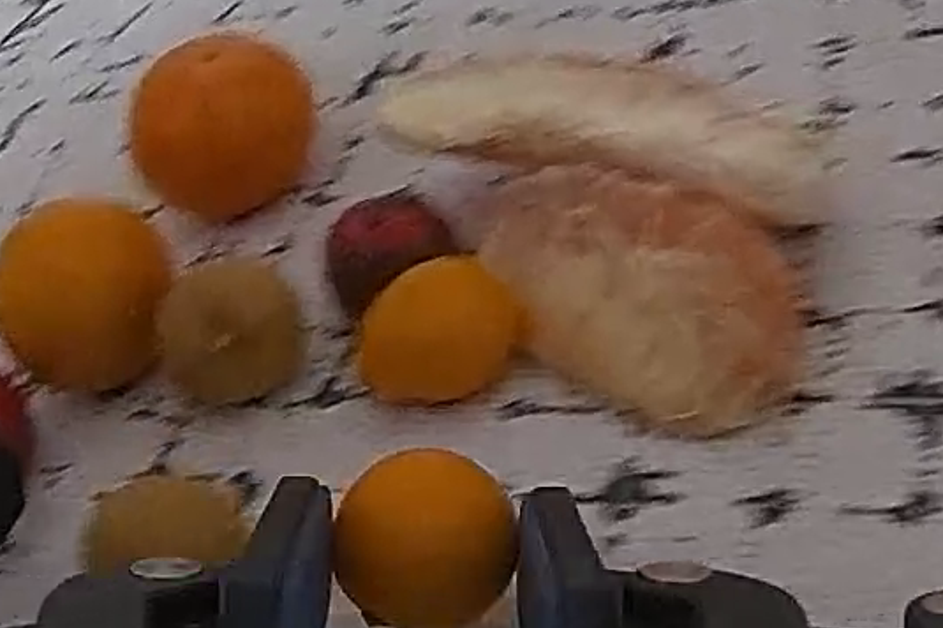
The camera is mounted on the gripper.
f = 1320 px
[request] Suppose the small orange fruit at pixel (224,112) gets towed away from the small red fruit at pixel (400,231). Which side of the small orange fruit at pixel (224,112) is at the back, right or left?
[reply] Right
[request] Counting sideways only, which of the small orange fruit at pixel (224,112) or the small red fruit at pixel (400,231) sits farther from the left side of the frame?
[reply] The small red fruit
